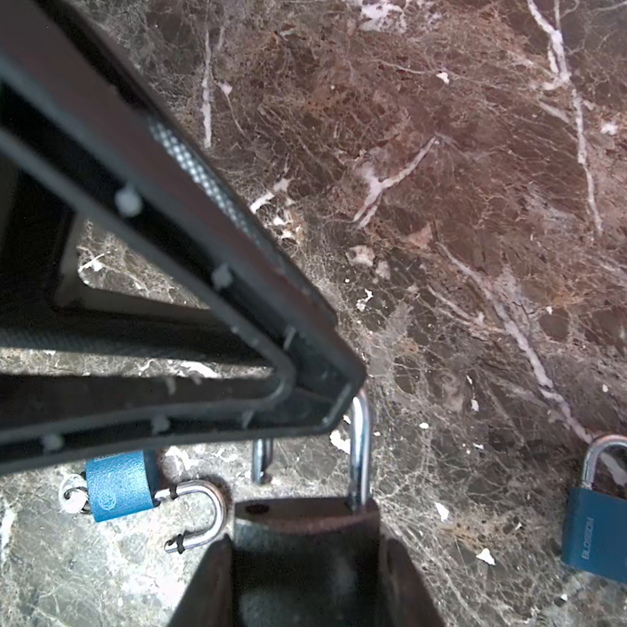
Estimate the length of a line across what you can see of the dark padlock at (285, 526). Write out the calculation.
True size ≈ 2.9 cm
Edges: (234, 526), (379, 526)
Size in the image = 379 − 234 = 145 px
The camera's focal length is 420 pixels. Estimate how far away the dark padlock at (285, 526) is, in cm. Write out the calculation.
Depth = focal length × true size ÷ size in the image = 420 × 2.9 ÷ 145 = 8.4 cm
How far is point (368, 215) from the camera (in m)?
0.26
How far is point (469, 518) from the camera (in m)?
0.22
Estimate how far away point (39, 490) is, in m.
0.25
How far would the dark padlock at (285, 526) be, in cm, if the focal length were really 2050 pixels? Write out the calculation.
Depth = focal length × true size ÷ size in the image = 2050 × 2.9 ÷ 145 = 41.0 cm
